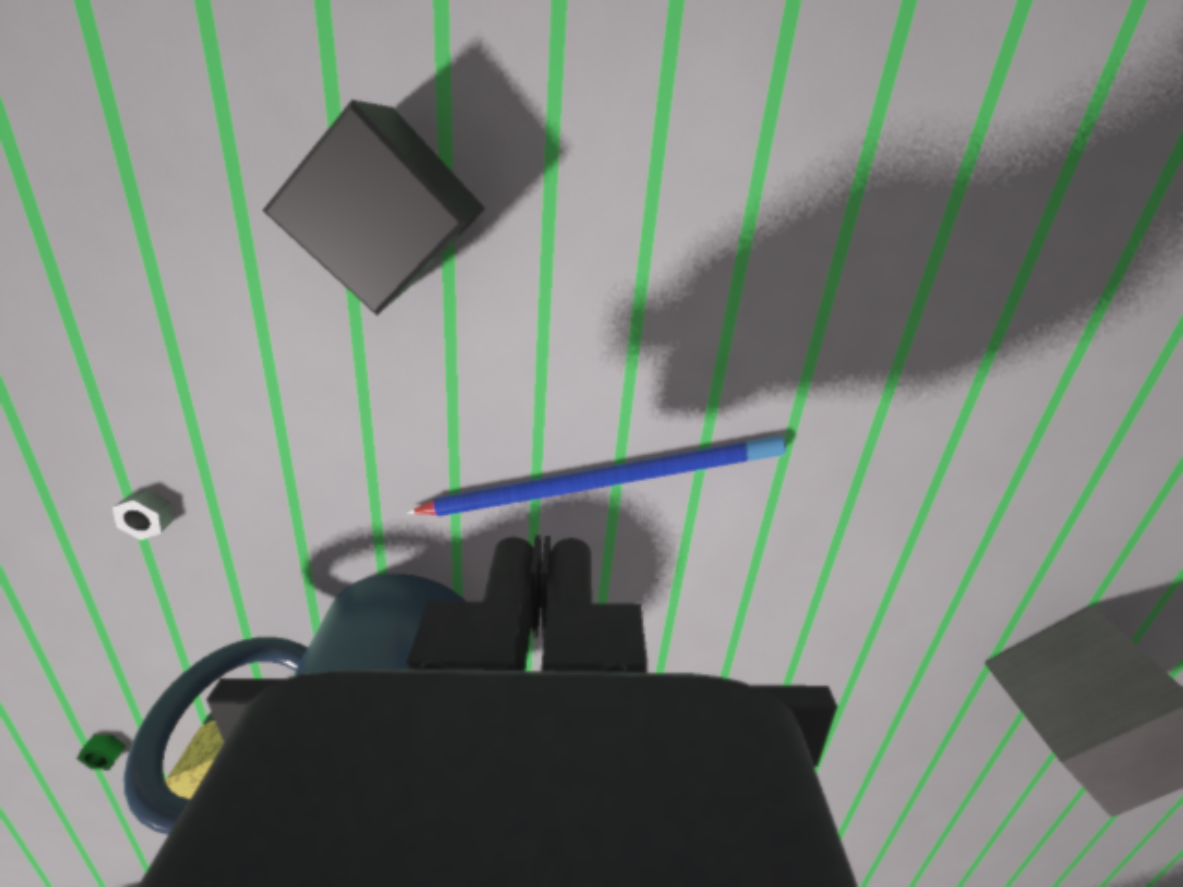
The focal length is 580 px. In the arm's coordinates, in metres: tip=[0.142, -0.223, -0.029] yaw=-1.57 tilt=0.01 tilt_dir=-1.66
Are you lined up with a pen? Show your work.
Pen: pixel (605, 477)
Where the gripper would land: (552, 454)
Error right in the picture ≈ 0.020 m
Error up in the picture ≈ -0.005 m
Picture right, in the arm's axes = (cos(yaw), sin(yaw)) = (cos(-1.57), sin(-1.57)) = (0.001, -1.000)
Picture up, in the arm's axes = (-sin(yaw), cos(yaw)) = (1.000, 0.001)
Move = error right * picture right + error up * picture up = 0.020 * (0.001, -1.000) + (-0.005) * (1.000, 0.001) = (-0.005, -0.020) m
Target = tip + move = (0.142, -0.223) + (-0.005, -0.020) = (0.137, -0.243) m
Length of the move = sqrt((-0.005)^2 + (-0.020)^2) = 0.021 m
Lined up (within 0.02 m)? 0.021 >= 0.02, so no
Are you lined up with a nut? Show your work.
Nut: pixel (139, 520)
Where the gripper would land: (552, 454)
Error right in the picture ≈ -0.163 m
Error up in the picture ≈ -0.030 m
Picture right, in the arm's axes = (cos(yaw), sin(yaw)) = (cos(-1.57), sin(-1.57)) = (0.001, -1.000)
Picture up, in the arm's axes = (-sin(yaw), cos(yaw)) = (1.000, 0.001)
Move = error right * picture right + error up * picture up = -0.163 * (0.001, -1.000) + (-0.030) * (1.000, 0.001) = (-0.030, 0.163) m
Target = tip + move = (0.142, -0.223) + (-0.030, 0.163) = (0.112, -0.060) m
Length of the move = sqrt((-0.030)^2 + 0.163^2) = 0.166 m
Lined up (within 0.02 m)? 0.166 >= 0.02, so no
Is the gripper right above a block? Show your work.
Block: pixel (374, 204)
Where the gripper would land: (552, 454)
Error right in the picture ≈ -0.043 m
Error up in the picture ≈ 0.092 m
Picture right, in the arm's axes = (cos(yaw), sin(yaw)) = (cos(-1.57), sin(-1.57)) = (0.001, -1.000)
Picture up, in the arm's axes = (-sin(yaw), cos(yaw)) = (1.000, 0.001)
Move = error right * picture right + error up * picture up = -0.043 * (0.001, -1.000) + 0.092 * (1.000, 0.001) = (0.092, 0.043) m
Target = tip + move = (0.142, -0.223) + (0.092, 0.043) = (0.234, -0.180) m
Length of the move = sqrt(0.092^2 + 0.043^2) = 0.102 m
Lined up (within 0.02 m)? 0.102 >= 0.02, so no
